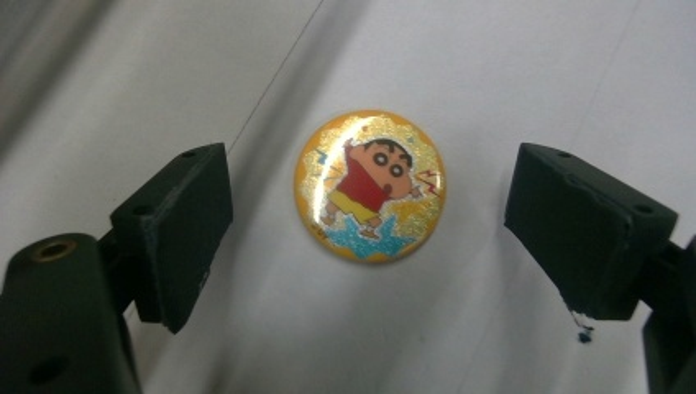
pixel 570,256 distance from lens (m):
0.07
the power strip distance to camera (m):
Not found.
the round yellow cartoon-print badge depth estimate (m):
0.10
